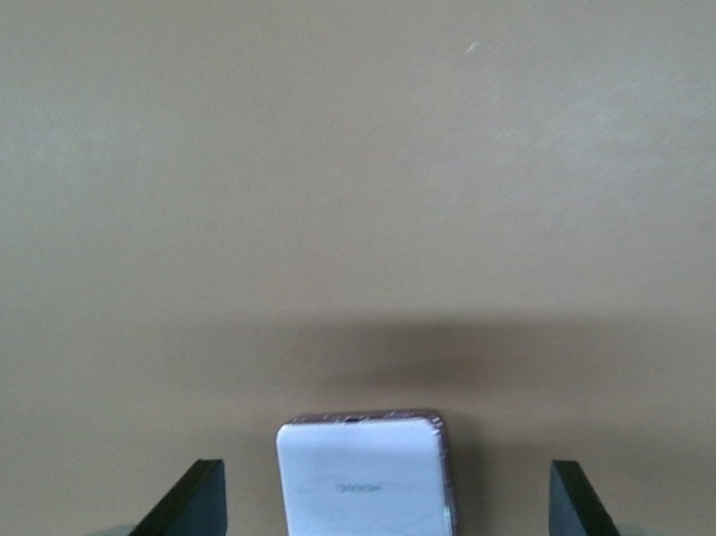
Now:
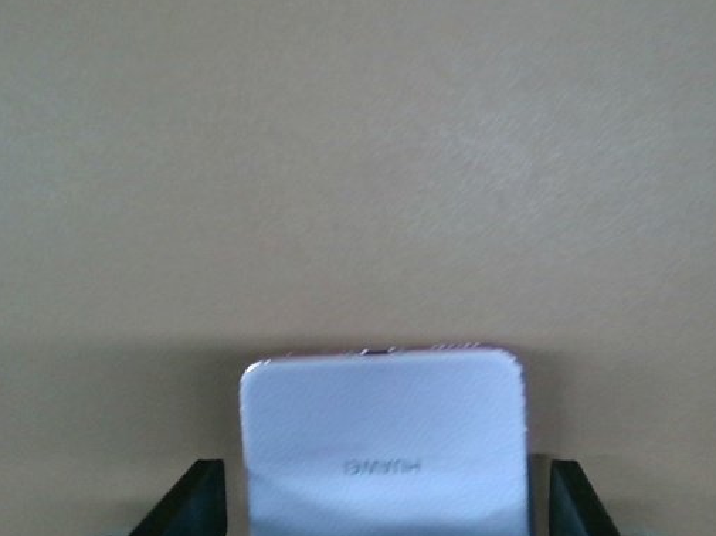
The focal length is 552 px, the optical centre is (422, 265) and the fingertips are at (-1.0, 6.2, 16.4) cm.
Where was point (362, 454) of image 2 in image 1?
[346, 480]
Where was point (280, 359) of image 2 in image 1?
[296, 423]
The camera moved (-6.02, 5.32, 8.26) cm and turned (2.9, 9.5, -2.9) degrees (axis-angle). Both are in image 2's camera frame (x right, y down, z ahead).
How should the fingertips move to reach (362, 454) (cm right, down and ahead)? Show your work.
Same point in image 1: (346, 480)
Lens distortion: small
Corrected for the turn = (346, 480) rotated by (-2.9, -9.5, 2.9) degrees = (234, 516)
Shift in x = 234 − 362 = -128 px
Pixels from centre = 234 − 422 = -188 px
Depth = (focal length × move right − pixels from centre × move ahead) ÷ shift = (552 × (-6.02) − (-188) × 8.26) ÷ (-128) = (-3323.04 − (-1552.88)) ÷ (-128) = -1770.16 ÷ (-128) = 13.8 cm
Right of the camera = (x − centre x) × depth ÷ focal length = (362 − 422) × 13.8 ÷ 552 = -1.5 cm
Down from the camera = (y − centre y) × depth ÷ focal length = (454 − 265) × 13.8 ÷ 552 = 4.7 cm
From the fingertips = (right, down, depth) − fingertips = (-1.5, 4.7, 13.8) − (-1.0, 6.2, 16.4) = (-0.5, -1.5, -2.6) cm
Is that point where the fingertips would close? maybe
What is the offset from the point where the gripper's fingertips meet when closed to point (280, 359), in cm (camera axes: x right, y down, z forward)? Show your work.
Same point in image 1: (296, 423)
Lens distortion: small
Corrected for the turn = (296, 423) rotated by (-2.9, -9.5, 2.9) degrees = (183, 454)
Shift in x = 183 − 280 = -97 px
Pixels from centre = 183 − 422 = -239 px
Depth = (focal length × move right − pixels from centre × move ahead) ÷ shift = (552 × (-6.02) − (-239) × 8.26) ÷ (-97) = (-3323.04 − (-1974.14)) ÷ (-97) = -1348.9 ÷ (-97) = 13.9 cm
Right of the camera = (x − centre x) × depth ÷ focal length = (280 − 422) × 13.9 ÷ 552 = -3.6 cm
Down from the camera = (y − centre y) × depth ÷ focal length = (359 − 265) × 13.9 ÷ 552 = 2.4 cm
From the fingertips = (right, down, depth) − fingertips = (-3.6, 2.4, 13.9) − (-1.0, 6.2, 16.4) = (-2.6, -3.8, -2.5) cm
Is that point where the fingertips would close? no
